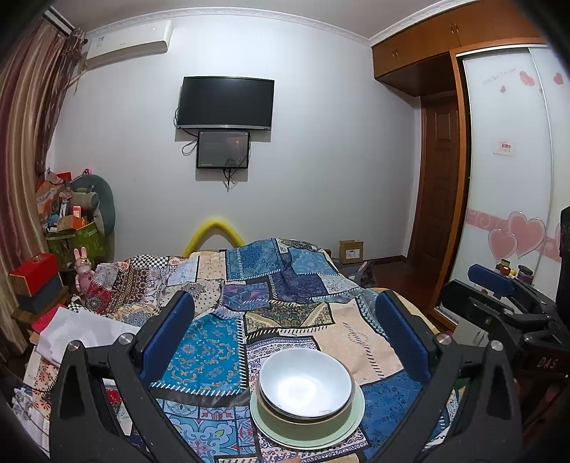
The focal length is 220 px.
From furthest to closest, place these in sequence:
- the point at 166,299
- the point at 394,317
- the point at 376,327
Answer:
the point at 166,299 > the point at 376,327 > the point at 394,317

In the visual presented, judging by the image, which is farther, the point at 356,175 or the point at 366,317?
the point at 356,175

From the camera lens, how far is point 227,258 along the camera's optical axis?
1025mm

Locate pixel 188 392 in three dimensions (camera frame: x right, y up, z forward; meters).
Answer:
(-0.185, -0.307, 0.301)

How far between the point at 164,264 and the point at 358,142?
1.890m

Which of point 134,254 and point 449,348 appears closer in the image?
point 449,348

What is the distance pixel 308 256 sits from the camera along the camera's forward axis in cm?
102.8

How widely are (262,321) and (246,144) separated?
4.497ft

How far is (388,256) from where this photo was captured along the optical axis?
94.16 inches

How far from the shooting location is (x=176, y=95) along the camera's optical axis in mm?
1344

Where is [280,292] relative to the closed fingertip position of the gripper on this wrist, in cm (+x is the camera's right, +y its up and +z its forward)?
(-1.8, -18.1, 60.6)

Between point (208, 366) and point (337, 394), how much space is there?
27.5 cm

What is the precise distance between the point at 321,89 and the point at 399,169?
3.900ft

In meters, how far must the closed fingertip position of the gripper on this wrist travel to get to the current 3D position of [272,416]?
0.281

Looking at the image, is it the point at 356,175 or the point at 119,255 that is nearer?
the point at 119,255

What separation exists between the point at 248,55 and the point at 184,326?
2.040 meters

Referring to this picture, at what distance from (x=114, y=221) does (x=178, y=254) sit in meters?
0.621

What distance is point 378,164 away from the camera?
2017 mm

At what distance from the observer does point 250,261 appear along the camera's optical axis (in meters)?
0.989

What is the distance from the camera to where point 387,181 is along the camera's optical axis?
2.099m

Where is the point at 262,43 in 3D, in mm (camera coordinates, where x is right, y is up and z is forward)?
(-206, 1651, 1397)

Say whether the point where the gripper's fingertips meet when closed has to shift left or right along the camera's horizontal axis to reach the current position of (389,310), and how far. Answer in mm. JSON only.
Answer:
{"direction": "right", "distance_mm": 63}

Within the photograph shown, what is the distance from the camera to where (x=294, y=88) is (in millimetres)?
1600

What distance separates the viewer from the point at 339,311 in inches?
23.07

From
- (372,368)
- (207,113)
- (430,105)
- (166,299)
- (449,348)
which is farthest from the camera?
(430,105)

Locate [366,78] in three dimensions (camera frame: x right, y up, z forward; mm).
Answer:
(823, 1555, 1741)

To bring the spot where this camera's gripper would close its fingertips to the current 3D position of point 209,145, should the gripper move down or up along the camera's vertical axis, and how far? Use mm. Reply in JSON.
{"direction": "up", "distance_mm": 668}
